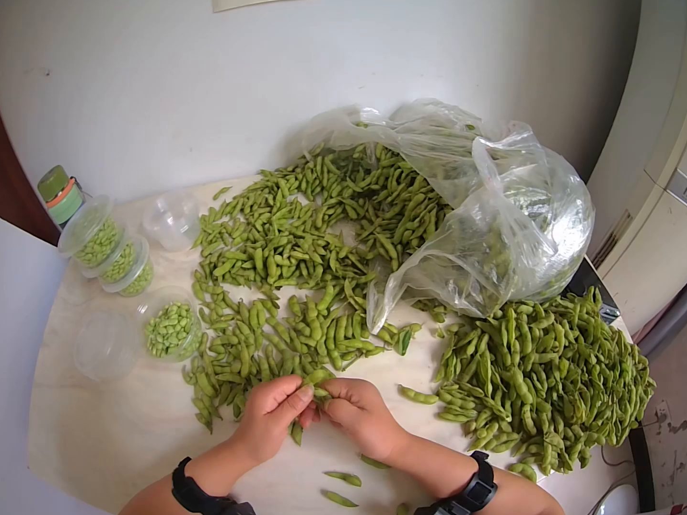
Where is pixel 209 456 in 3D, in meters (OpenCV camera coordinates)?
(-0.141, 0.207, 0.233)

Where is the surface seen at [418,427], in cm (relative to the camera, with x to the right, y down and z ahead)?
(9.2, 20.9, 31.1)

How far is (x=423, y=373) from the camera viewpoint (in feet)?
1.164

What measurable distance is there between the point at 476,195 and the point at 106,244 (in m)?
0.496

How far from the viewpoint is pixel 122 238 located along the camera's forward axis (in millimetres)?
354

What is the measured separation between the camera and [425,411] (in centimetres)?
32.0

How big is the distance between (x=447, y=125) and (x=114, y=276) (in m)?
0.666

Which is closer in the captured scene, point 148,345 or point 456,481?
point 456,481

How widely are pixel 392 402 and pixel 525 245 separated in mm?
240

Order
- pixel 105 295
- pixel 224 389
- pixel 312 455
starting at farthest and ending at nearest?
1. pixel 105 295
2. pixel 224 389
3. pixel 312 455

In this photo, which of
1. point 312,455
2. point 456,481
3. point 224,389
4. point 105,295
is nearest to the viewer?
point 456,481

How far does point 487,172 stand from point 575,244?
0.163 metres

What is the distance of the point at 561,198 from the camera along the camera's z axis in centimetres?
31.0

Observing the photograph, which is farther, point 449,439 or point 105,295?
point 105,295

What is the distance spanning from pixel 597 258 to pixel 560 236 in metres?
0.485

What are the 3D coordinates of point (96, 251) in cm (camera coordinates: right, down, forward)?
(-34.7, -1.0, 30.6)

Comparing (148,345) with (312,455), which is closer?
(312,455)

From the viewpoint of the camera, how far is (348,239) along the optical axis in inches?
19.80

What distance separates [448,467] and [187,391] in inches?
13.24

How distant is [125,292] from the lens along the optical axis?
40.5cm

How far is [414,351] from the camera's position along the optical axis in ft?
1.236

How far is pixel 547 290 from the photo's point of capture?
0.357 metres

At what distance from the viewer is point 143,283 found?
424 millimetres
